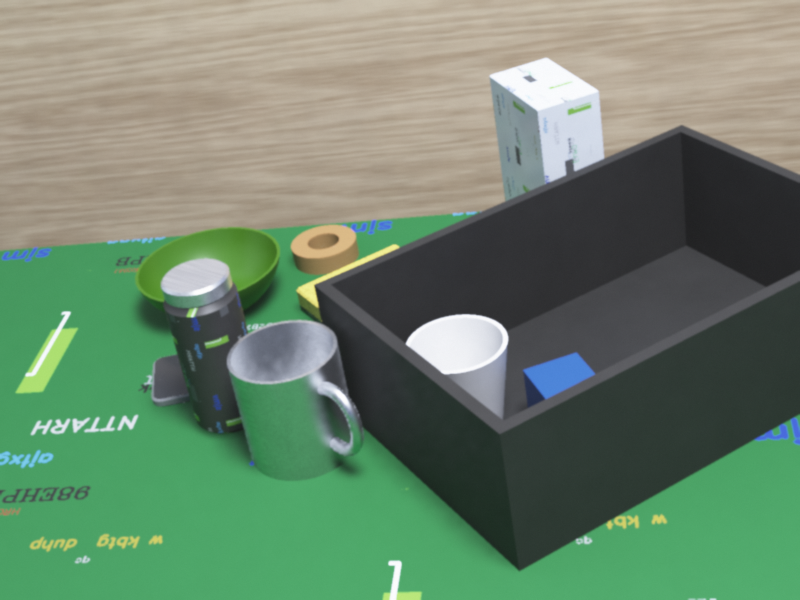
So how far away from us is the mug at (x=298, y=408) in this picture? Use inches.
40.8
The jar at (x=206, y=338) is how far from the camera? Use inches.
42.6
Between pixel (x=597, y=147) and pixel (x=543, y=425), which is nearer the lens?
pixel (x=543, y=425)
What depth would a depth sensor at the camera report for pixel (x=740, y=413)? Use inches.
39.7
